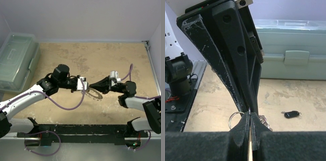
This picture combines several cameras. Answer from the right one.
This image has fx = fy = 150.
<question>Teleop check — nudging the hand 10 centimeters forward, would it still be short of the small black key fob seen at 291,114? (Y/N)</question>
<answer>Y</answer>
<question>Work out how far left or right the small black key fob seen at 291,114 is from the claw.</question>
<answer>That's 12.2 centimeters right.</answer>
